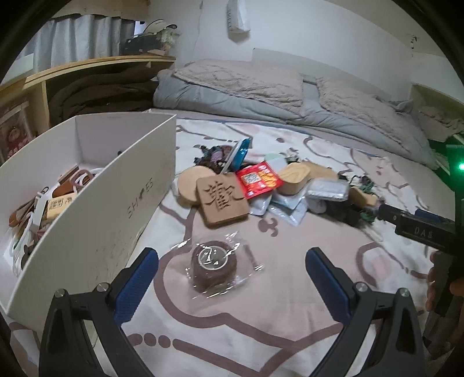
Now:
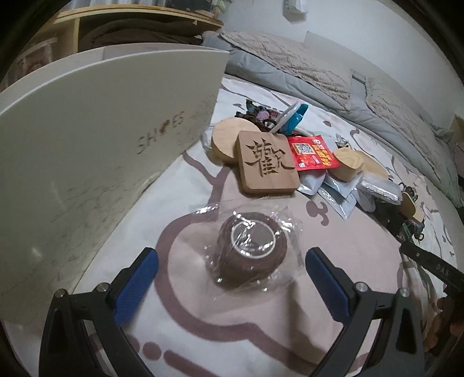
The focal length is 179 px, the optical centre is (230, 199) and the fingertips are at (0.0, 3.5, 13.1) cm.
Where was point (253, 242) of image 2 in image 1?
[212, 260]
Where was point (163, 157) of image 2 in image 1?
[146, 214]
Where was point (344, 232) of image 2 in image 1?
[293, 237]
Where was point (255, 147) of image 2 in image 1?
[210, 189]
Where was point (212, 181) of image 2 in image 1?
[184, 223]
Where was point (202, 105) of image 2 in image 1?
[165, 166]
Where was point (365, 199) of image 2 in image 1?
[314, 204]
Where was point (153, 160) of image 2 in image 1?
[139, 217]
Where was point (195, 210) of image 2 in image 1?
[174, 246]
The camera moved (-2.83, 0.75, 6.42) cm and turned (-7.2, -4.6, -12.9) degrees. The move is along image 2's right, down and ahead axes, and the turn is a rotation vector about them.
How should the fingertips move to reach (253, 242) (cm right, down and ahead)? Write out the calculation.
Same point in image 1: (212, 260)
Lens distortion: too large to triangulate
Depth ~ 10.8 cm
Right of the camera = (x - centre x) * depth / focal length = (253 - 230) * 10.8 / 179 = 1.4 cm
Down from the camera = (y - centre y) * depth / focal length = (242 - 199) * 10.8 / 179 = 2.6 cm
Offset = (right, down, depth) - fingertips = (1.4, 2.6, 10.8) - (0.0, 3.5, 13.1) = (1.4, -0.9, -2.3) cm
Between the fingers? maybe
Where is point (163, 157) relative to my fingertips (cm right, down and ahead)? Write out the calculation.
Same point in image 1: (146, 214)
Lens distortion: too large to triangulate
Depth ~ 15.6 cm
Right of the camera ~ -6.2 cm
Down from the camera ~ -3.9 cm
Offset = (right, down, depth) - fingertips = (-6.2, -3.9, 15.6) - (0.0, 3.5, 13.1) = (-6.2, -7.4, 2.5) cm
Between the fingers? no
